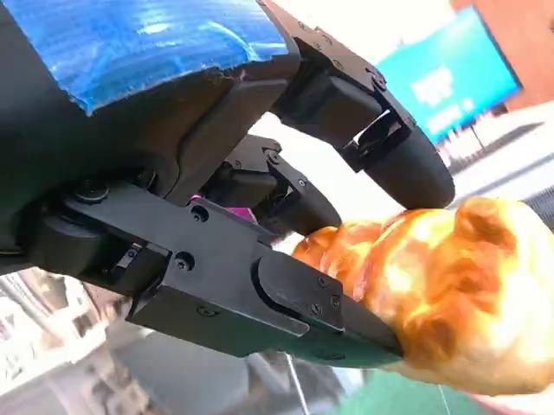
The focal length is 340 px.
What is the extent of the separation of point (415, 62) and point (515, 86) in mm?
326

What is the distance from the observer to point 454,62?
1053 millimetres

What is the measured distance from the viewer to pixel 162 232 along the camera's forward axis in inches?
2.57

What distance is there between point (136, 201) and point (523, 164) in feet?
3.460

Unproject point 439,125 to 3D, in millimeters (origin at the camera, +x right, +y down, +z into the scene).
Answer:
(514, -264, 1060)

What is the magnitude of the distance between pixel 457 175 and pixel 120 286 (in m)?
1.039

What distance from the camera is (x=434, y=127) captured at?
3.478 feet

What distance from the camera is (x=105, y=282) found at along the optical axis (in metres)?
0.069

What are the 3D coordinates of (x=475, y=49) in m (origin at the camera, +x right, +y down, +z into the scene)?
(0.626, -0.502, 1.052)

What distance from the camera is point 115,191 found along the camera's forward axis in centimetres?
6.3

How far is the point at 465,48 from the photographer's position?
1052mm

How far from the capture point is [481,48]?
1053 millimetres

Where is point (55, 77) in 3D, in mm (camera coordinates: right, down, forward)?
(-32, -20, 49)

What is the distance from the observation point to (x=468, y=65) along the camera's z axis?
3.459 feet

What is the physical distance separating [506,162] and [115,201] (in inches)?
41.68

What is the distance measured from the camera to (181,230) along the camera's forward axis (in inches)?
2.69
